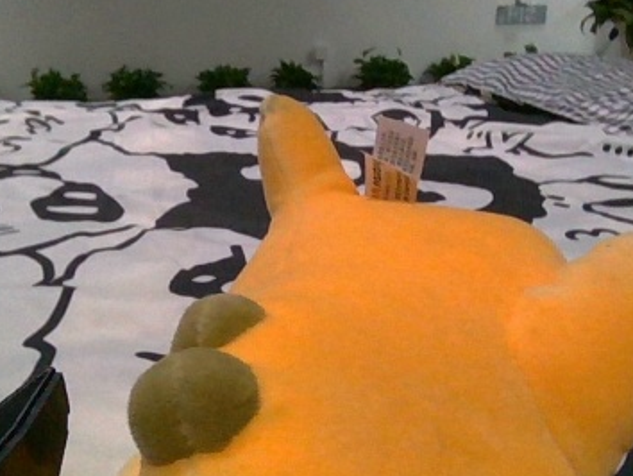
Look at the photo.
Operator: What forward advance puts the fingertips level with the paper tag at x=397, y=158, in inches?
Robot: It's 7.1 in.
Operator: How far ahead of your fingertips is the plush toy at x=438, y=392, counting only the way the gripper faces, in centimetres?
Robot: About 3.4 cm, forward only.
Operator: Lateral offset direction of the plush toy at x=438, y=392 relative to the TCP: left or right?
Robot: Easy: right.
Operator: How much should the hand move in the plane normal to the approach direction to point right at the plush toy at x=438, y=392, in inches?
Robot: Move the gripper 0.8 in right and 1.2 in down.
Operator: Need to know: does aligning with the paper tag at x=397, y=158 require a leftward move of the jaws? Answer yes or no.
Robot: No
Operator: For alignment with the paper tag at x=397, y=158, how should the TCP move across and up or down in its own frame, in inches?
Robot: To center the paper tag at x=397, y=158 on the tool axis, the gripper moves 1.2 in right and 1.7 in down.
